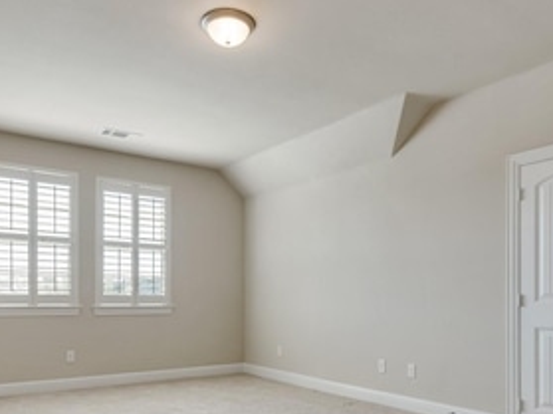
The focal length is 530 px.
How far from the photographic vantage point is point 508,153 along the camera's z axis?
408 cm

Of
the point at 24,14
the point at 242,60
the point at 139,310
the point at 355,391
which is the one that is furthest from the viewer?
the point at 139,310

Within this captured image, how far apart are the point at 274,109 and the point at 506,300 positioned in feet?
8.11

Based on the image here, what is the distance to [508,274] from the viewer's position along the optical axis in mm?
3914

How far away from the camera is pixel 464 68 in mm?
3952

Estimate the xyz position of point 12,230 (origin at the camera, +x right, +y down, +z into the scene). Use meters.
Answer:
(-2.67, 0.27, 5.43)

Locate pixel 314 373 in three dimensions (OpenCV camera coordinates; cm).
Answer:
(42, 185, 565)

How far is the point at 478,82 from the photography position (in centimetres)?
417

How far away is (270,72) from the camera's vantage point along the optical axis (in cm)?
406

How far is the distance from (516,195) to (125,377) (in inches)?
174

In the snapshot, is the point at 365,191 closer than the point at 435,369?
No

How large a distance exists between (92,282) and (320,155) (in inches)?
111

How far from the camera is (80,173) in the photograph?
5934 mm

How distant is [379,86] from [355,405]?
2791 millimetres

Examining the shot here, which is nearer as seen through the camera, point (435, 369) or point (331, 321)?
point (435, 369)

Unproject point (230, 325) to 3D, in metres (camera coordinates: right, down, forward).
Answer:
(-0.59, 1.57, 6.75)

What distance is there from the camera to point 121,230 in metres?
6.14

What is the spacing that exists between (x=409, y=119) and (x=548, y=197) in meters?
1.33

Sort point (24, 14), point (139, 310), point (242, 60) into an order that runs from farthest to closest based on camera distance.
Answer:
point (139, 310)
point (242, 60)
point (24, 14)

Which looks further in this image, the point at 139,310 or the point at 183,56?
the point at 139,310

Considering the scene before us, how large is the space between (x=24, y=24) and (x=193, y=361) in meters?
4.27

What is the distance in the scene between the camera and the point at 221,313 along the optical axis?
264 inches

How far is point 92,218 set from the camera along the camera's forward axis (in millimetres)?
5915
